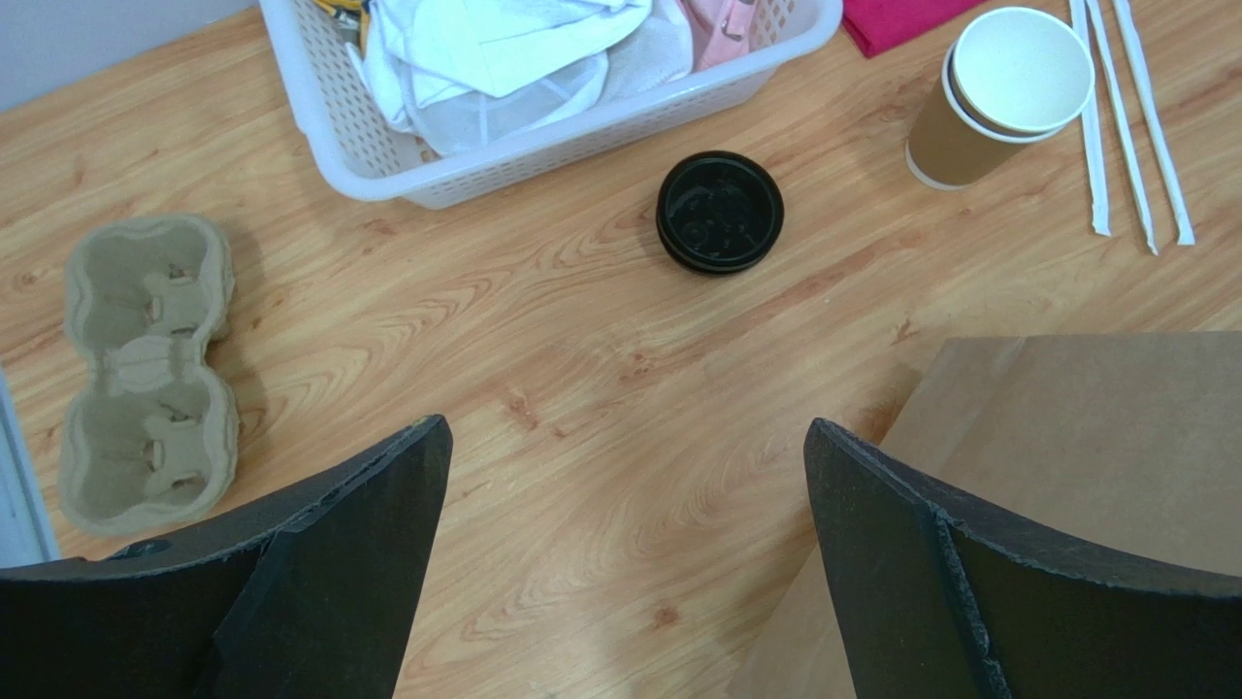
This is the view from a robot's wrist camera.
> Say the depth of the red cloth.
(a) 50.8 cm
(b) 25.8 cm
(a) 50.8 cm
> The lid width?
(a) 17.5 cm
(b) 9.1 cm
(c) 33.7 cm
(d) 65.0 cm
(b) 9.1 cm
